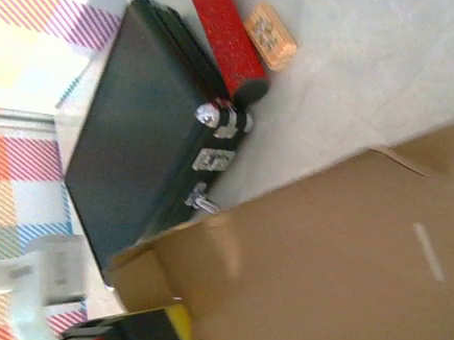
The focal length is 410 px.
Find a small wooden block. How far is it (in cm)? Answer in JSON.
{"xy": [273, 42], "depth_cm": 37.1}
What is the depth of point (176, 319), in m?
0.30
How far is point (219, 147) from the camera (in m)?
0.40
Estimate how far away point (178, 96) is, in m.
0.39
